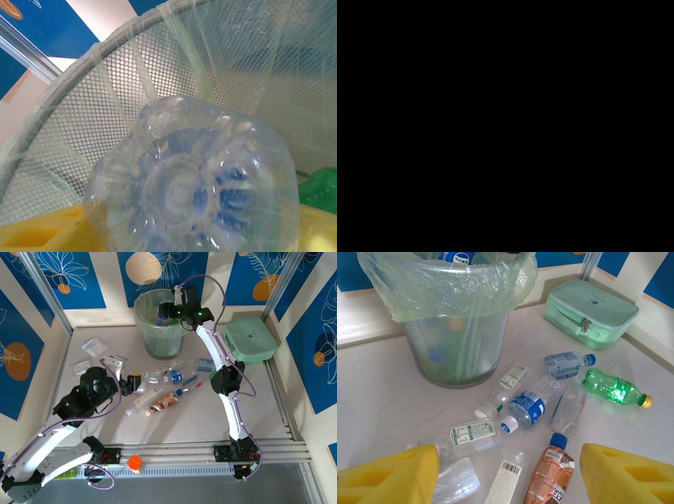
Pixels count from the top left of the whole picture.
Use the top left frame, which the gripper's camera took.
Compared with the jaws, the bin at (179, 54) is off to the left.
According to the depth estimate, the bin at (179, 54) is 203 mm from the camera.
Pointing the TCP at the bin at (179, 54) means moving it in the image up.
